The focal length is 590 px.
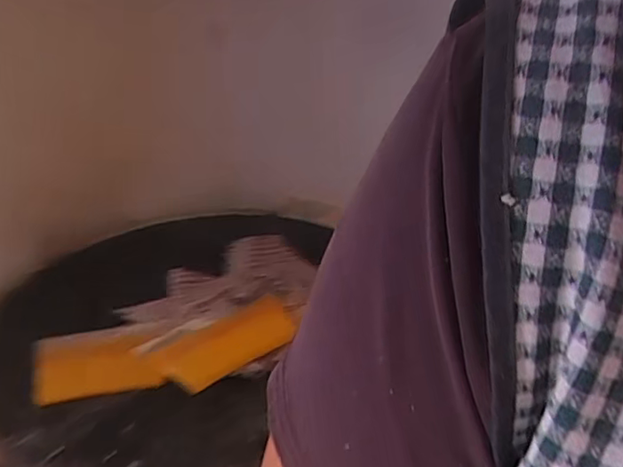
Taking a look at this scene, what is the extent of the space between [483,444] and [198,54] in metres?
0.30

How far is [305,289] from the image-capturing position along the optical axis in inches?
33.70

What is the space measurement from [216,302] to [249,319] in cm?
7.4

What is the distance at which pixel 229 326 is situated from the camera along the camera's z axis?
800 mm

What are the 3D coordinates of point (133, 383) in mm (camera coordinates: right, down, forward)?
(-223, 188, 743)

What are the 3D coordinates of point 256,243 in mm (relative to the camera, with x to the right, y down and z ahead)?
(-89, 16, 952)

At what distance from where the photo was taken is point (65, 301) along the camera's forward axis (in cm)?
84.7

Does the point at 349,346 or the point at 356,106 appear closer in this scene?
the point at 349,346

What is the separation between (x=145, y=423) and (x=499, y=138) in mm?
632

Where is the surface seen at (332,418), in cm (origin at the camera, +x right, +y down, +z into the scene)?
(0.8, 6.9, 22.0)

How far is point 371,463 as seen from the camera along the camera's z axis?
0.21 metres

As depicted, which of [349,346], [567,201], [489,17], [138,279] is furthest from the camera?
[138,279]

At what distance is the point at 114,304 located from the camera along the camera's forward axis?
0.90 metres

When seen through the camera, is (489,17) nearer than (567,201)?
No

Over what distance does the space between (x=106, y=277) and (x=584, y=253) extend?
812 millimetres

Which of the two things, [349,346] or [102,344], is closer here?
[349,346]

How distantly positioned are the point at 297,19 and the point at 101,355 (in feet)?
1.89

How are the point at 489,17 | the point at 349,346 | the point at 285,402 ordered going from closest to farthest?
the point at 489,17
the point at 349,346
the point at 285,402

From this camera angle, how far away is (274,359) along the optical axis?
74.6cm

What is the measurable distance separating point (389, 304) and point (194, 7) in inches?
7.78

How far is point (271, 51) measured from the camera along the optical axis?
15.91 inches

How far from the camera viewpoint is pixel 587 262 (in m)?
0.16

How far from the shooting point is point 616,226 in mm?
153
